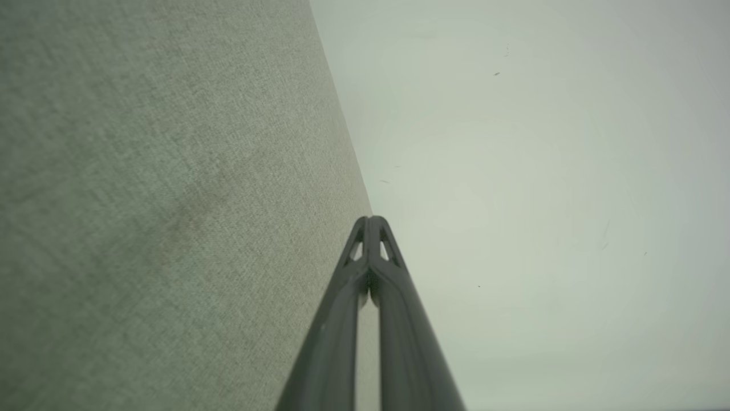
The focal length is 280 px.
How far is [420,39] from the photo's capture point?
42.5 cm

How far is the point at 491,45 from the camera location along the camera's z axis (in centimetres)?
41.9

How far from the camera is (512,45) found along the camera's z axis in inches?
16.52

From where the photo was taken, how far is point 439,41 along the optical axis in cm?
42.2
